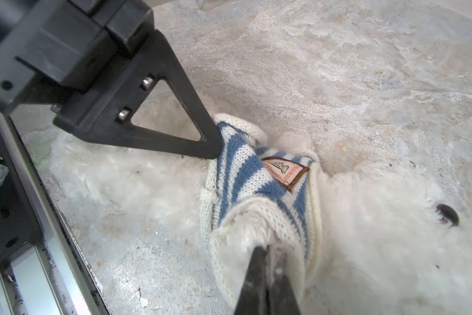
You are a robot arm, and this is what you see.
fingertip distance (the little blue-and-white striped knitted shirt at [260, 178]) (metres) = 0.04
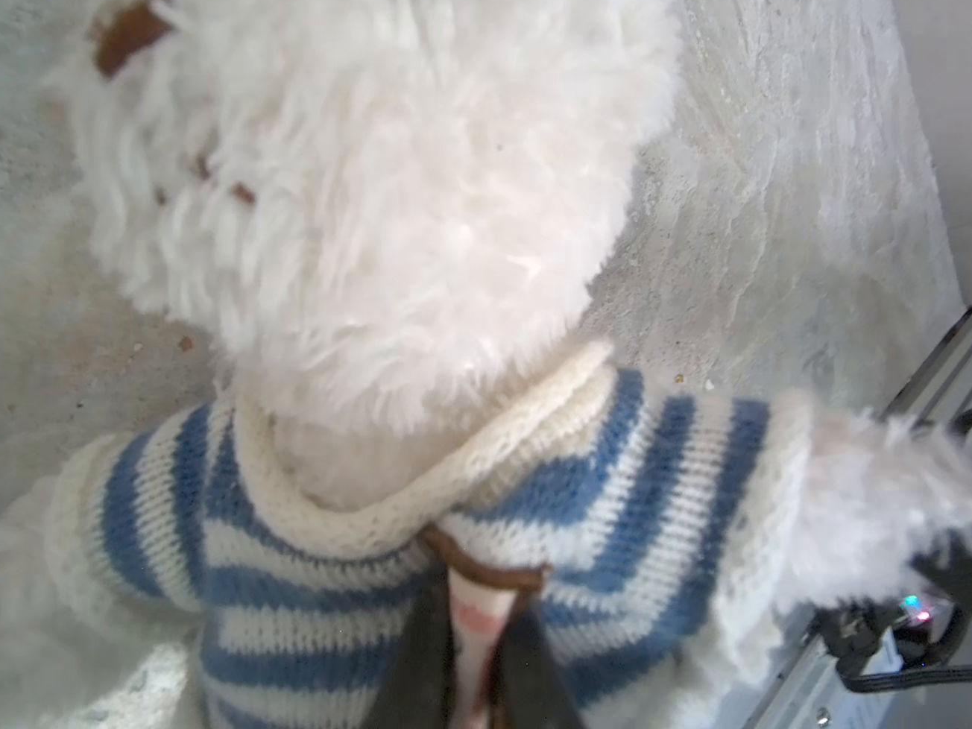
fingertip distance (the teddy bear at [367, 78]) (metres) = 0.09
